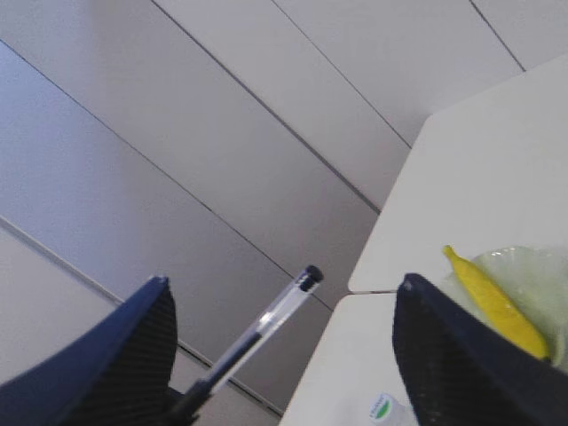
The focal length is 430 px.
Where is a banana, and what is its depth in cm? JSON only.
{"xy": [492, 297], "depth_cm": 62.0}
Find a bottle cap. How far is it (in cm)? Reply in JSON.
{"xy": [381, 410], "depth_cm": 44.4}
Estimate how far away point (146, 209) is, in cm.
139.5
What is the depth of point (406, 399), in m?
0.66
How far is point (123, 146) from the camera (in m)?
1.42
